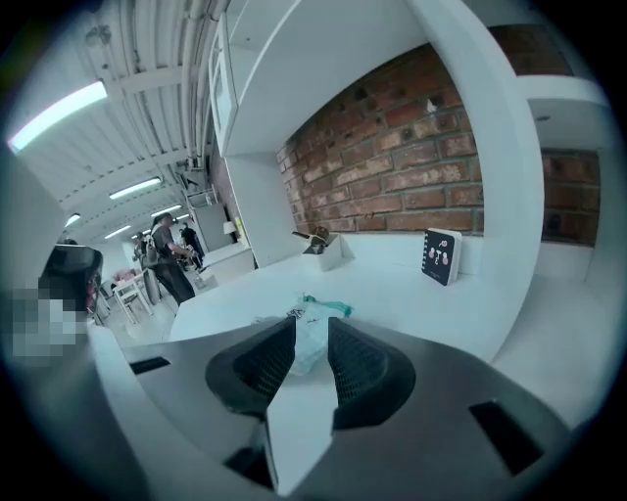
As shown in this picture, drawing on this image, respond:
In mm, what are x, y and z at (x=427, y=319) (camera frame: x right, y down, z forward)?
(178, 115, 181)

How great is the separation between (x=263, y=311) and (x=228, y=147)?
576 mm

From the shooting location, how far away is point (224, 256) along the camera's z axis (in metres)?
1.346

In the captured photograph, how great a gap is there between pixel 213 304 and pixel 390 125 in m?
0.749

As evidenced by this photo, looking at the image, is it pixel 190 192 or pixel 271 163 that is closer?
pixel 271 163

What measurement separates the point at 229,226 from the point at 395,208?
2.450 m

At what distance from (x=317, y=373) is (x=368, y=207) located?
18.19 inches

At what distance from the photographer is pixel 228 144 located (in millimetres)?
429

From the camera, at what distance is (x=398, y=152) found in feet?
1.073

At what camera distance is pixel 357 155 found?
420mm

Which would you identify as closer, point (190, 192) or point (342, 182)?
point (342, 182)

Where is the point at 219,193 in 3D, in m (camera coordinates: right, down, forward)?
(-1.838, -1.034, 2.534)

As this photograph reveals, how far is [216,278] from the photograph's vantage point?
1.215 metres

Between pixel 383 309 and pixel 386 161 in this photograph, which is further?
pixel 386 161

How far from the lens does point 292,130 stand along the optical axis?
475mm

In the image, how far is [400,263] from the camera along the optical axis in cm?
34.9

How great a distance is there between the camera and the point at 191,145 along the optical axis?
1.711m
